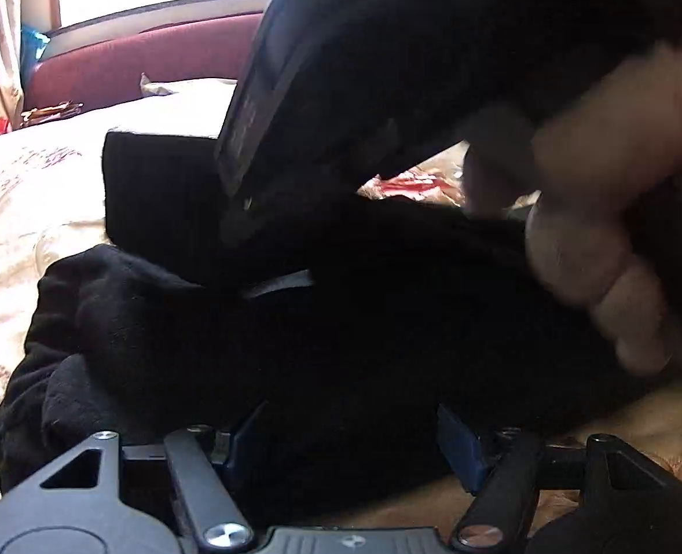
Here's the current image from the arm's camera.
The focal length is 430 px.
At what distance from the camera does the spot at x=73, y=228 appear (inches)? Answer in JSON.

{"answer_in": 14.9}

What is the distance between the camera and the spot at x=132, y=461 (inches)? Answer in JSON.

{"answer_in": 3.1}

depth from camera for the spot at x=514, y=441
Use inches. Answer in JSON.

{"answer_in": 3.5}

